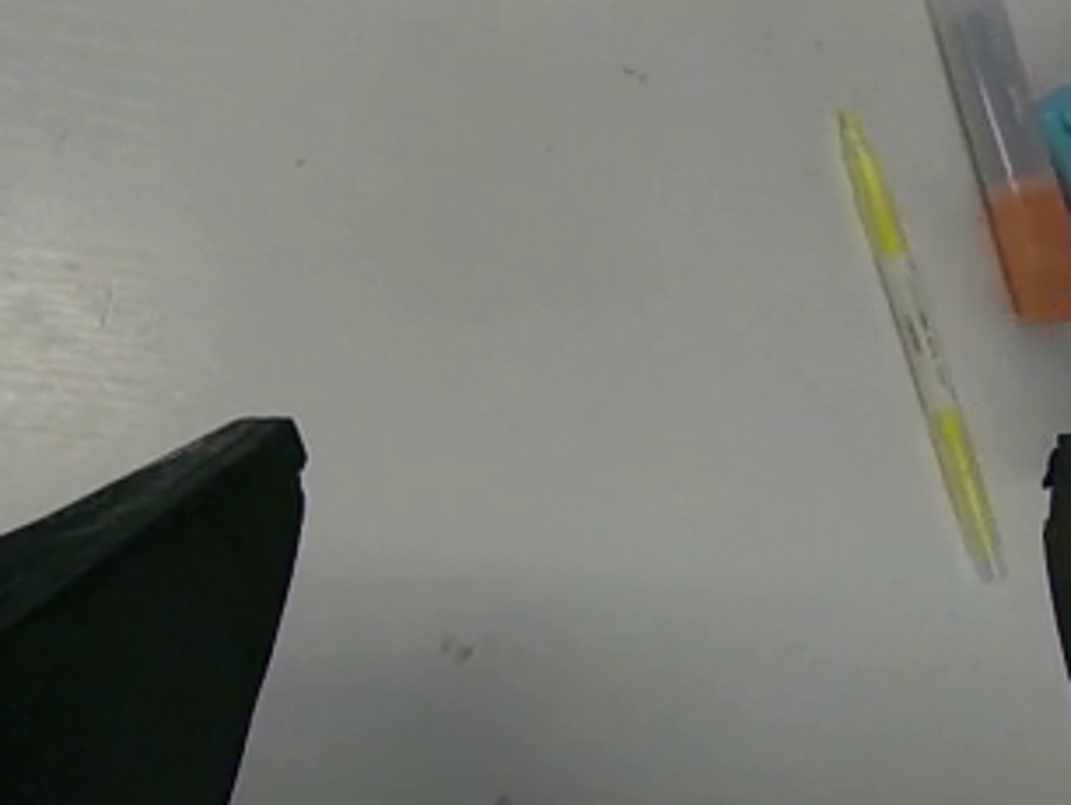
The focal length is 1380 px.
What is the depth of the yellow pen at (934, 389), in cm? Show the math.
True size ≈ 14.6 cm
Edges: (847, 113), (995, 580)
Size in the image = √((995 - 847)² + (580 - 113)²) = 490 px
Distance from the camera = focal length · true size / size in the image = 1380 · 14.6 / 490 = 41.1 cm
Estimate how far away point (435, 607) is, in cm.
34.1
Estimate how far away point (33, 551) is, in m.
0.103
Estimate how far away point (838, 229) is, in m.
0.403
